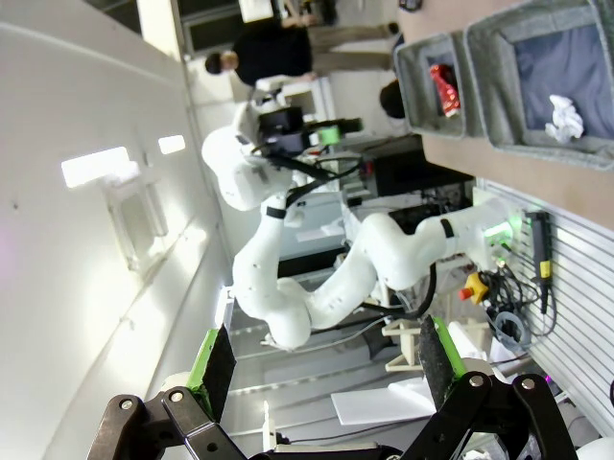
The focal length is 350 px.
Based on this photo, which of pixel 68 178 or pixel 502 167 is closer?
pixel 502 167

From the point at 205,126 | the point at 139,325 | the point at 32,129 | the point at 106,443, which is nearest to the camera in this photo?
the point at 106,443

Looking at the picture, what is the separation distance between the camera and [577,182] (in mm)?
419

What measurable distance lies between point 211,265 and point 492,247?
461.6 cm

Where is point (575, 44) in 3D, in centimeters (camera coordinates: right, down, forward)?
(37.4, -26.8, 32.2)

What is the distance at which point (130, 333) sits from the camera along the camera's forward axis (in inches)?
96.05

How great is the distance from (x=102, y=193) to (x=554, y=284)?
9.589 feet

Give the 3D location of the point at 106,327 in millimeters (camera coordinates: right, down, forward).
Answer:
(-1391, 624, 2143)

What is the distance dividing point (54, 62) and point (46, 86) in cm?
28.0

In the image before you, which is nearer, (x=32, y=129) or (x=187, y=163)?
(x=32, y=129)

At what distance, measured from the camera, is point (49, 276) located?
5.509 ft

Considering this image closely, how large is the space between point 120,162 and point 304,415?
127.57 inches

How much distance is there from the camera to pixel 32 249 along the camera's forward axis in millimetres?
1572

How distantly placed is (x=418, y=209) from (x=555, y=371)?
2.481m

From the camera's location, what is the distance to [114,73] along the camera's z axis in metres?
2.986

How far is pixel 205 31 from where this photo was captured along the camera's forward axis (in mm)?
5073

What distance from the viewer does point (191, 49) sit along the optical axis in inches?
204.12

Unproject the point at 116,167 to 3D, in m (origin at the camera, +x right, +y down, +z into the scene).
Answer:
(-1.690, -0.641, 2.814)

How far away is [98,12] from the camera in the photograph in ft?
8.649

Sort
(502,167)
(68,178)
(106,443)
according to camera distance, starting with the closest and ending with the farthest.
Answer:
(106,443) < (502,167) < (68,178)

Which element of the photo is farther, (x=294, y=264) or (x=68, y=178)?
(x=294, y=264)

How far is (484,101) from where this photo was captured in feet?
1.663

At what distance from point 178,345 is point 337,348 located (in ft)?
6.650
